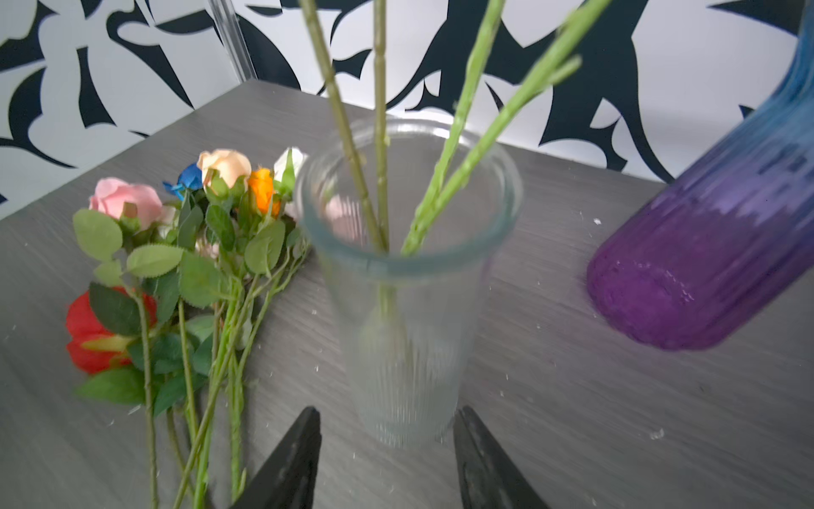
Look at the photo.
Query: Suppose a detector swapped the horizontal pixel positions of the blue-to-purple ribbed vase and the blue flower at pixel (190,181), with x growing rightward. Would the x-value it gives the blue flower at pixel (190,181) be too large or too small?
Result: too large
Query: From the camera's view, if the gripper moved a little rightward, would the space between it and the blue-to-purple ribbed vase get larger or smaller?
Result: smaller
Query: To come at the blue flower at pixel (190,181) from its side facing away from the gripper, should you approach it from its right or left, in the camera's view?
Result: left
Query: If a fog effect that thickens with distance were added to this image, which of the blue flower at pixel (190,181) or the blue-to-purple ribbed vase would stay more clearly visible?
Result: the blue-to-purple ribbed vase
